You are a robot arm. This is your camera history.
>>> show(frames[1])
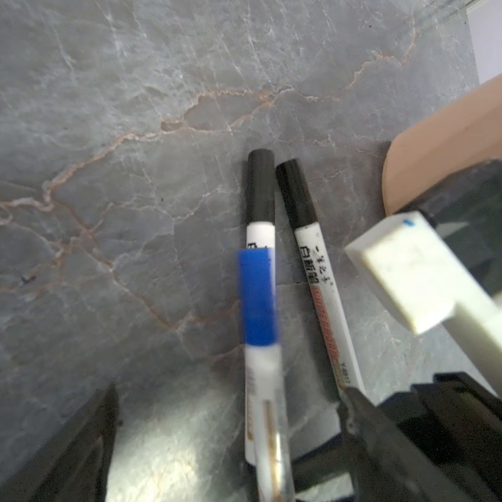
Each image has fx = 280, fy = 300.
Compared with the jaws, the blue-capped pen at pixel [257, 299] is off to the right.
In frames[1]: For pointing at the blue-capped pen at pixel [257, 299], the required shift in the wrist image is up.
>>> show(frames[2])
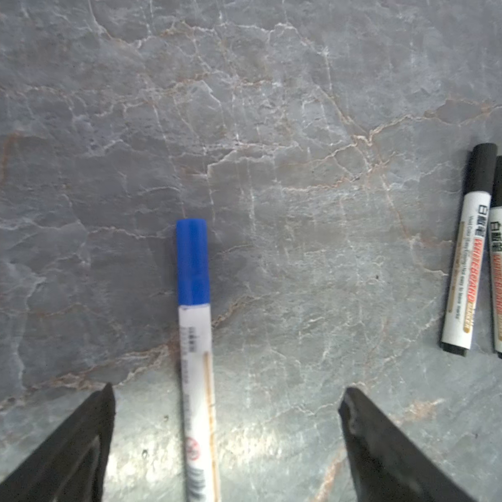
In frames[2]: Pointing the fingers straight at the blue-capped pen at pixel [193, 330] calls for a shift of 1.0 centimetres left and 0.5 centimetres up.
